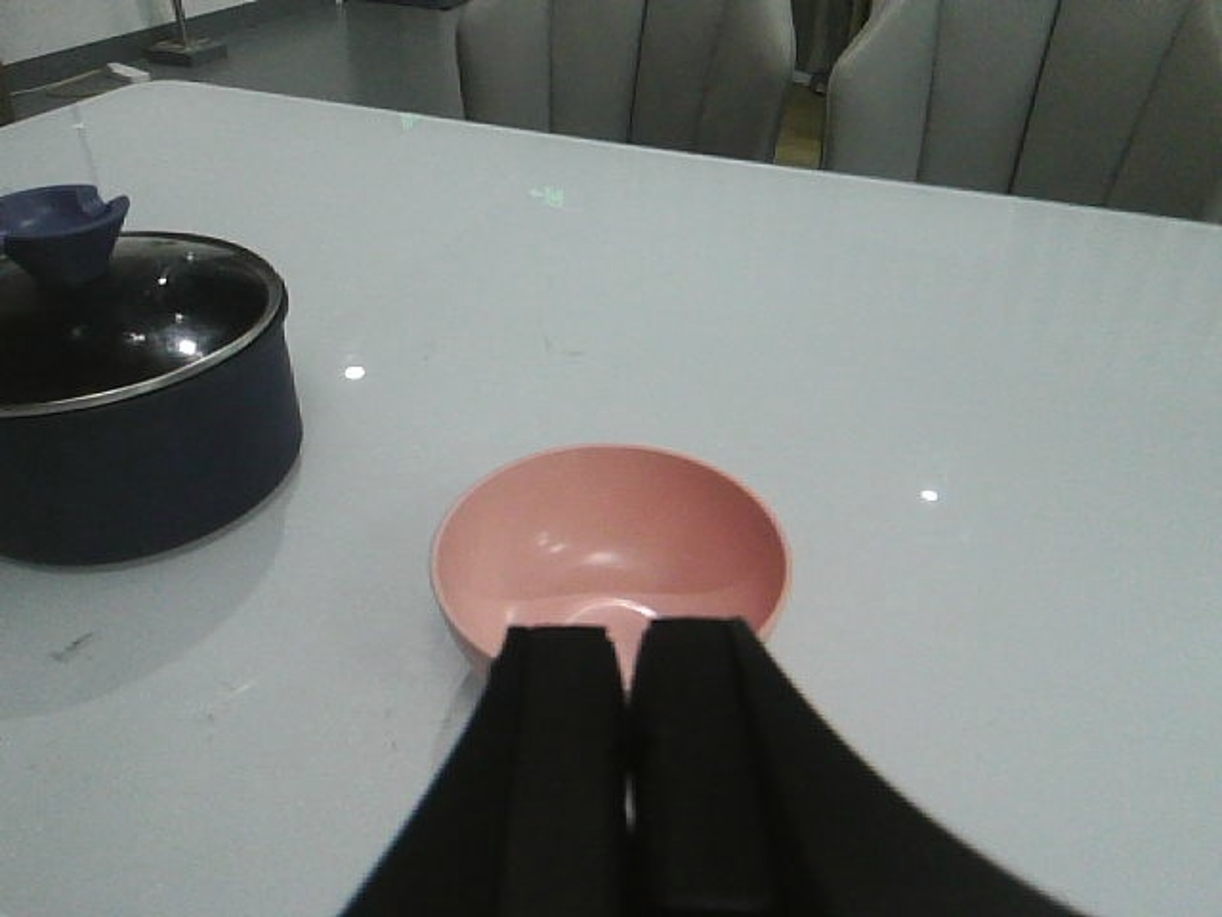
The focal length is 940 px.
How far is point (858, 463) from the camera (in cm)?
49.3
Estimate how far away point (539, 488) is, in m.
0.40
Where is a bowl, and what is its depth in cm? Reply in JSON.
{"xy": [611, 545], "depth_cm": 41.0}
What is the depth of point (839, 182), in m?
0.81
